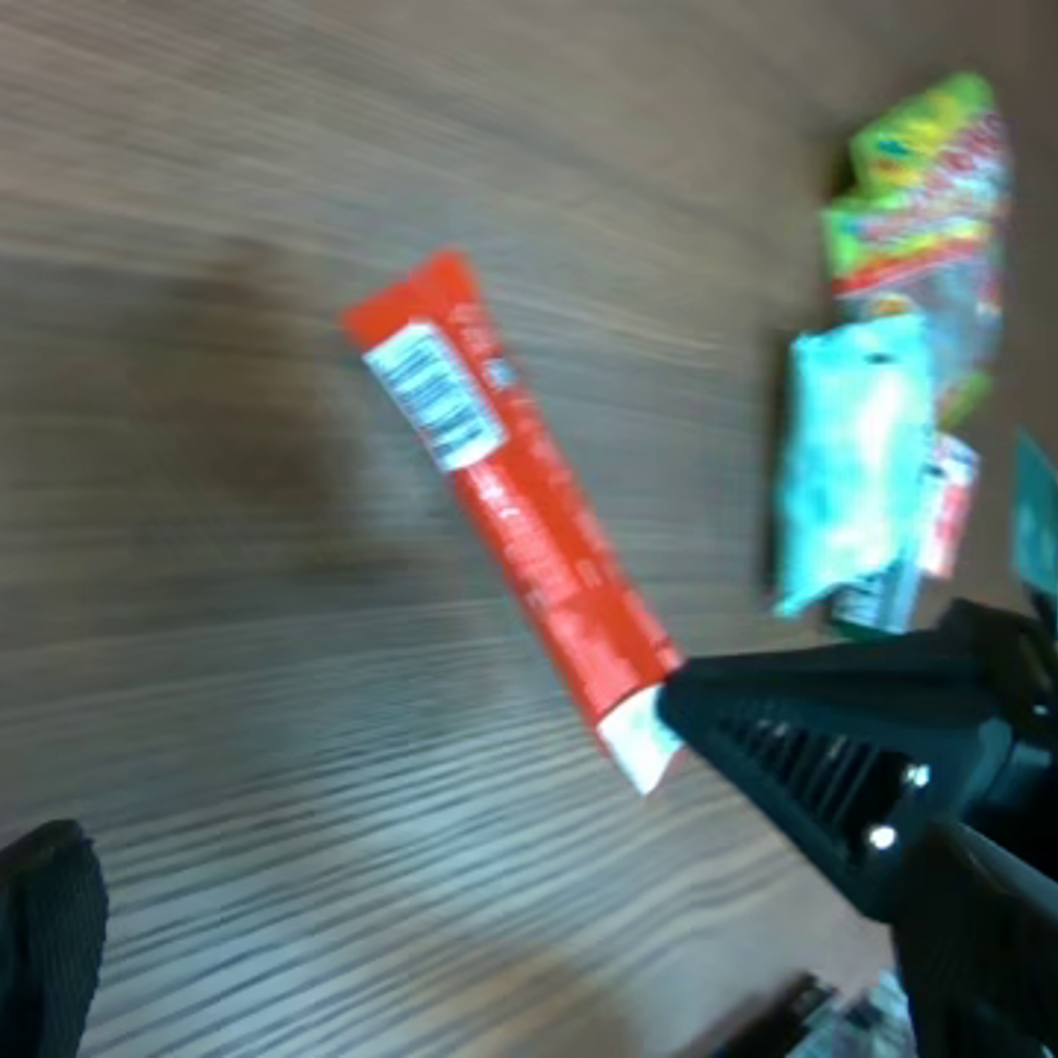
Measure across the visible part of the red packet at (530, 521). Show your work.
Actual span ≈ 14.2 cm
Edges: (399, 282), (663, 764)
Span in the image = √((663 − 399)² + (764 − 282)²) = 550 px
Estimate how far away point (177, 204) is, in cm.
20.3
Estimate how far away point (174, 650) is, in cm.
22.3
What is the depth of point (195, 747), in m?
0.231
